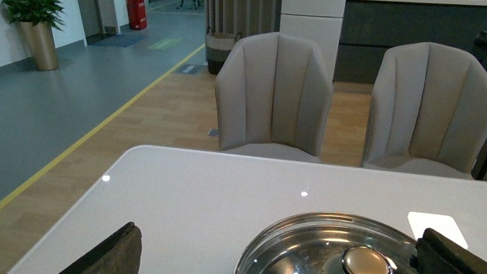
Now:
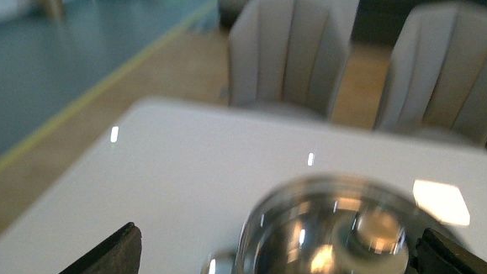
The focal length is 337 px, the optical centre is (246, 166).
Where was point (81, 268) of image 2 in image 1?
on the gripper
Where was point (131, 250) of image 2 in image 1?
on the gripper
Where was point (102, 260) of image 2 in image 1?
on the gripper
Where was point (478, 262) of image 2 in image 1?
on the gripper
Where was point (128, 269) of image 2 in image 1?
on the gripper
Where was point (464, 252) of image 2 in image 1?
on the gripper
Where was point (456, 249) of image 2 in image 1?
on the gripper
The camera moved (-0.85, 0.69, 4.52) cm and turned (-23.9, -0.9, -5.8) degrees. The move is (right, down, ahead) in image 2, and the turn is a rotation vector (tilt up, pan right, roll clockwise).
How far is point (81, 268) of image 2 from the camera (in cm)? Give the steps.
Same point in image 1: it moves with the camera, so can't triangulate
Depth by eye: about 7.8 cm
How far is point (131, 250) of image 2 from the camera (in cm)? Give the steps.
Same point in image 1: it moves with the camera, so can't triangulate
Depth by eye: about 9.4 cm
